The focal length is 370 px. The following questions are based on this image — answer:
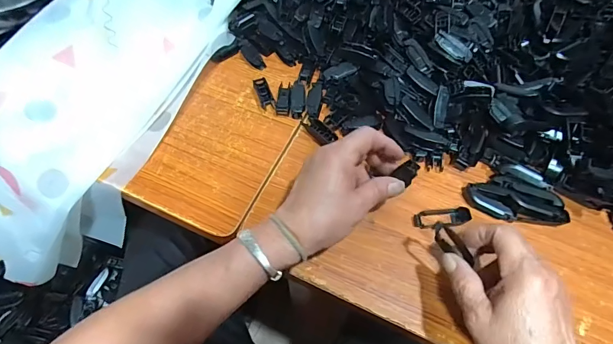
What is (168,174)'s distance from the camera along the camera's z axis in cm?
42.2

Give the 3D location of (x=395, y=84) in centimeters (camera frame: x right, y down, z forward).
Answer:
(10.2, -10.0, 42.5)

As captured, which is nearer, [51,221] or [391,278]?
[391,278]

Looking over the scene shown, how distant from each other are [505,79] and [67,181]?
528 millimetres

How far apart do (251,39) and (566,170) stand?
41.2cm

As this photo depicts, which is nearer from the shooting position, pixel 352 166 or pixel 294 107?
pixel 352 166

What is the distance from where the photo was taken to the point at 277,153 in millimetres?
434

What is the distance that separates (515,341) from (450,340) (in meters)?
0.093

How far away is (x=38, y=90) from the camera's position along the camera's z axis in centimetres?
42.8

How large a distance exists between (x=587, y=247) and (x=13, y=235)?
662mm

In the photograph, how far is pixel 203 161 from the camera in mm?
431

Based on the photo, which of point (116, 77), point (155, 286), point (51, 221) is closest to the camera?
point (155, 286)

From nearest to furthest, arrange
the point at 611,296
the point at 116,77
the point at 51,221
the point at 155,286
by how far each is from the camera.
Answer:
1. the point at 155,286
2. the point at 611,296
3. the point at 51,221
4. the point at 116,77

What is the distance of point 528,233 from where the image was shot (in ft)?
1.265

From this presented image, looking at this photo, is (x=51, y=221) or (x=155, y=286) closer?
(x=155, y=286)

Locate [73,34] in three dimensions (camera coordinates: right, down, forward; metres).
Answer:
(-0.273, -0.161, 0.433)

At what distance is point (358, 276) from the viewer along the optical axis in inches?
14.33

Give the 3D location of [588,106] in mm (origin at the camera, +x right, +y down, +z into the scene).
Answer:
(300, -70, 394)

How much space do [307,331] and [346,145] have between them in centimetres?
61.7

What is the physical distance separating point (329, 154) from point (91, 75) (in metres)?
0.328

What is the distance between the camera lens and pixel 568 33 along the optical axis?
0.474 meters

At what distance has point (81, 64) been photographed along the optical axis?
443mm

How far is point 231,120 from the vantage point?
1.508 ft
